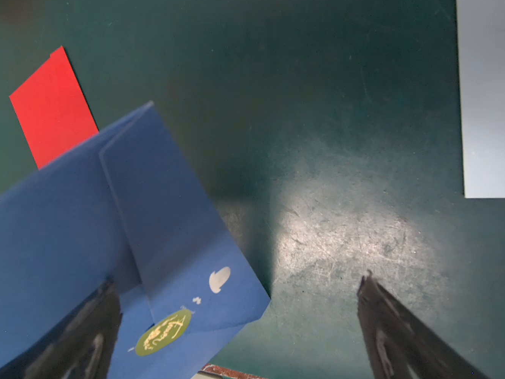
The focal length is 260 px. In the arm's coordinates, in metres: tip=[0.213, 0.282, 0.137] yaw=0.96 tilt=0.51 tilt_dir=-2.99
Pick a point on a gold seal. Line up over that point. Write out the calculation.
Gold seal: pixel (163, 333)
Going straight down, the gripper lands at: (290, 202)
Offset right in the picture: about -0.048 m
Offset up in the picture: about -0.042 m
Picture right, in the arm's axes = (cos(yaw), sin(yaw)) = (cos(0.96), sin(0.96)) = (0.574, 0.819)
Picture up, in the arm's axes = (-sin(yaw), cos(yaw)) = (-0.819, 0.574)
Move = offset right * picture right + offset up * picture up = -0.048 * (0.574, 0.819) + (-0.042) * (-0.819, 0.574) = (0.007, -0.063) m
Target = tip + move = (0.213, 0.282) + (0.007, -0.063) = (0.220, 0.219) m
Length of the move = sqrt(0.007^2 + (-0.063)^2) = 0.063 m
Lined up already (within 0.02 m)? 0.063 >= 0.02, so no
